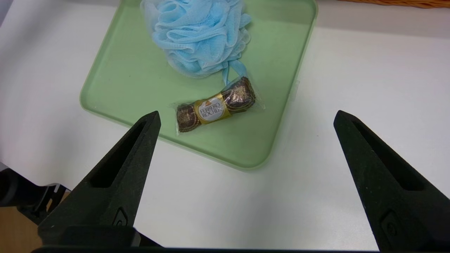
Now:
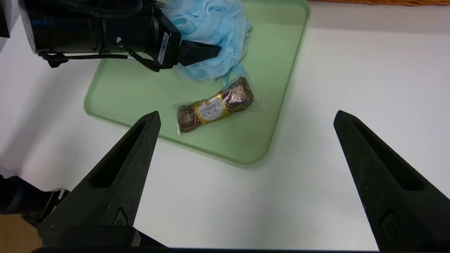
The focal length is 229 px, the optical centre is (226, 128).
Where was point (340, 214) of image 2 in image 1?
[340, 221]
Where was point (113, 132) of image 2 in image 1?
[110, 128]
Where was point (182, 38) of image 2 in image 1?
moved
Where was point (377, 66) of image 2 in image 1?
[384, 70]
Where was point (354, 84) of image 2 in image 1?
[359, 88]
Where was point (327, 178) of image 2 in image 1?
[329, 184]
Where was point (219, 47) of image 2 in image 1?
moved
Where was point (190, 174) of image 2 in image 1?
[189, 175]
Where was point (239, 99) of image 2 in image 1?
[241, 100]
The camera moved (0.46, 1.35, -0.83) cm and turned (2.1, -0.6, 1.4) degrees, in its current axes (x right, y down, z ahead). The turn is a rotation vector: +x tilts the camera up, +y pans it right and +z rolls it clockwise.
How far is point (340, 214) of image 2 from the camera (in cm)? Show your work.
In image 1: (340, 221)
Lens distortion: small
Without the rotation = (340, 221) rotated by (-2.1, 0.6, -1.4) degrees = (347, 229)
Shift in y = 229 - 214 = 15 px
Pixels from centre = 229 - 128 = 101 px
Depth = (focal length * move down - pixels from centre * move ahead) / shift = (229 * 1.35 - 101 * (-0.83)) / 15 = (309.15 - (-83.83)) / 15 = 392.98 / 15 = 26.2 cm
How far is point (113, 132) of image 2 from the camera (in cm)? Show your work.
In image 1: (110, 128)
Lens distortion: small
Without the rotation = (110, 128) rotated by (-2.1, 0.6, -1.4) degrees = (113, 139)
Shift in y = 139 - 132 = 7 px, too small to triangulate
Depth ~ 41.8 cm
